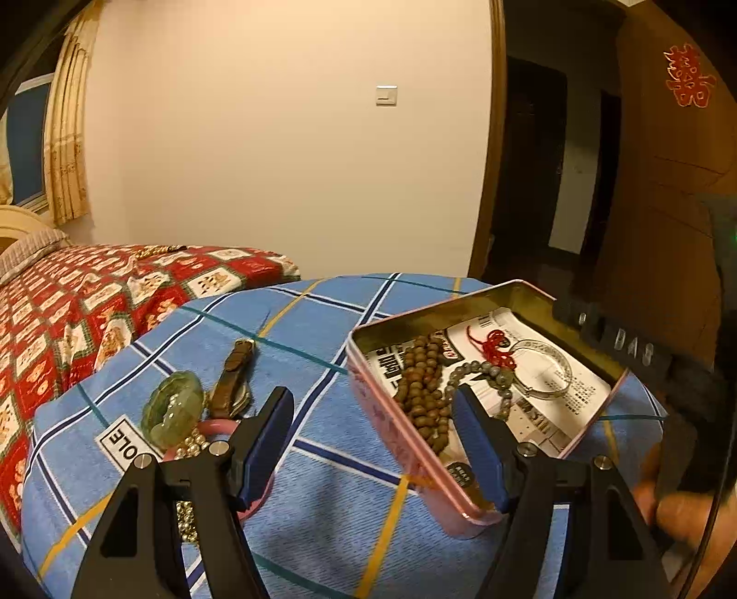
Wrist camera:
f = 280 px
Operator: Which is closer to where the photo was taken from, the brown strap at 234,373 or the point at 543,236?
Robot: In this photo, of the brown strap at 234,373 and the point at 543,236, the one closer to the camera is the brown strap at 234,373.
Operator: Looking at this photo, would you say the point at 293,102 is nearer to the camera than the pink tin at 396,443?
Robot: no
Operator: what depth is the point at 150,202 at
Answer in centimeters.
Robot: The point at 150,202 is at a depth of 142.0 centimeters.
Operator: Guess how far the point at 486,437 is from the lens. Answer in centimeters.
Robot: The depth of the point at 486,437 is 8.1 centimeters.
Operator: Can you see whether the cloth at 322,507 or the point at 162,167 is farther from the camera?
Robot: As for the cloth at 322,507 and the point at 162,167, the farther away is the point at 162,167.
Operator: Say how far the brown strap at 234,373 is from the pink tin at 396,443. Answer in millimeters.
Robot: The pink tin at 396,443 lies at a distance from the brown strap at 234,373 of about 130 millimeters.
